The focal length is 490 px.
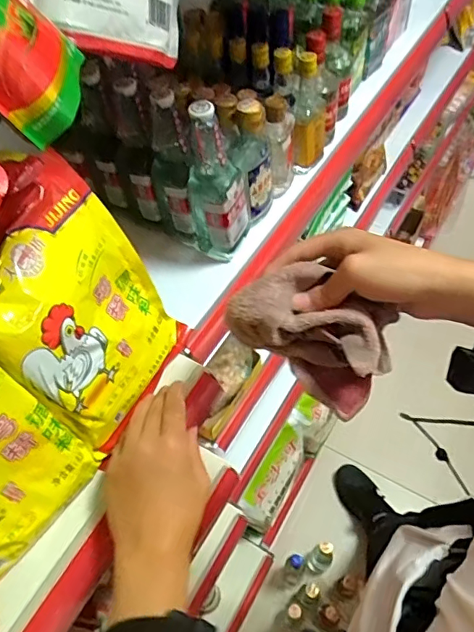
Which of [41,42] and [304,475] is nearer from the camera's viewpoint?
[41,42]

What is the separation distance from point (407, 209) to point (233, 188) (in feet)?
4.446

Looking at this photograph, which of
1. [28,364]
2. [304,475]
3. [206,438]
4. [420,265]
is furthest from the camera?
[304,475]

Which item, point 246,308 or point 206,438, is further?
point 206,438

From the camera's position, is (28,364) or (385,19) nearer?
(28,364)

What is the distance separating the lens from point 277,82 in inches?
27.05

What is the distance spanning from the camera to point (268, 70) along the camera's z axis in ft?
2.215

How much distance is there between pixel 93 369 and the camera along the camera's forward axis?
0.448 meters

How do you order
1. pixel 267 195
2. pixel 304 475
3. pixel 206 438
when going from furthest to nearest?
pixel 304 475, pixel 206 438, pixel 267 195

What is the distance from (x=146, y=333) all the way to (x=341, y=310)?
206mm

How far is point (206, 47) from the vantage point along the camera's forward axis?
27.65 inches

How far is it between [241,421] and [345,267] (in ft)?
1.687

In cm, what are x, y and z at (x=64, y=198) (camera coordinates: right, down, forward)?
(-15.1, -10.2, 43.3)

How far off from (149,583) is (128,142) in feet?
1.511

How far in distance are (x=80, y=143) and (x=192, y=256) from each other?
20.0 centimetres

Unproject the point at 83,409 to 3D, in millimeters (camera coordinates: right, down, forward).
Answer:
(-138, 85, 445)

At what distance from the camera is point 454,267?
37.1 cm

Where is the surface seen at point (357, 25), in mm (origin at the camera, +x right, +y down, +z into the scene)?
(194, -467, 796)

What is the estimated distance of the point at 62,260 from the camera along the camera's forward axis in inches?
16.50

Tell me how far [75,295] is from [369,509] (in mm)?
1283

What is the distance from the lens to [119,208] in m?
0.675

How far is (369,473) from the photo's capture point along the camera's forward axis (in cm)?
161.8

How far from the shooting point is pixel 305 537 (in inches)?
61.62
